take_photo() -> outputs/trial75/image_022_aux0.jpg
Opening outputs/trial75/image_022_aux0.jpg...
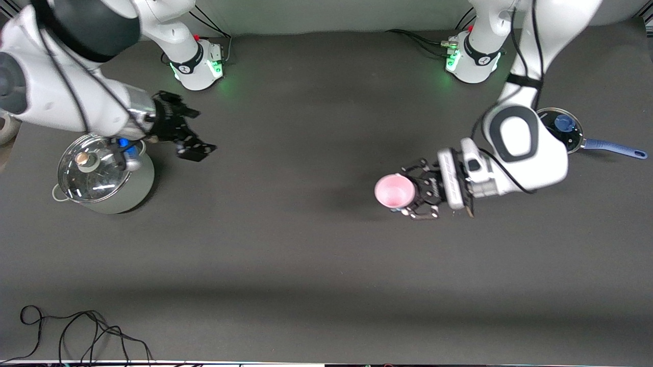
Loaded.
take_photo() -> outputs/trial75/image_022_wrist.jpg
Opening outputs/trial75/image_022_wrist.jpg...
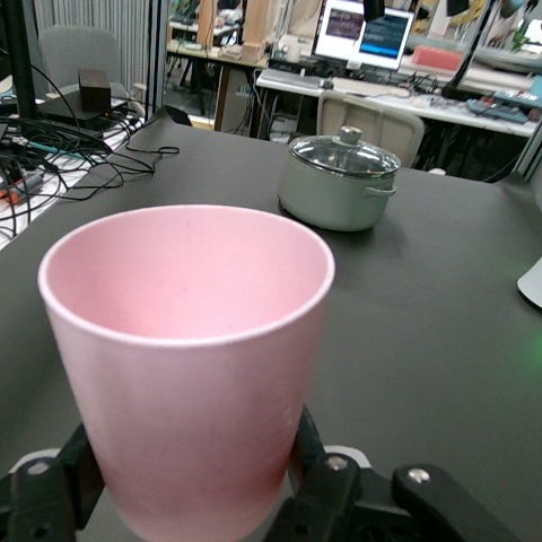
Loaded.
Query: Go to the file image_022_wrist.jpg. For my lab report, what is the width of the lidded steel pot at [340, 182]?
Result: About 9.1 inches.
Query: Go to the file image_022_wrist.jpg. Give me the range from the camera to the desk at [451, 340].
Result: About 27.2 inches.
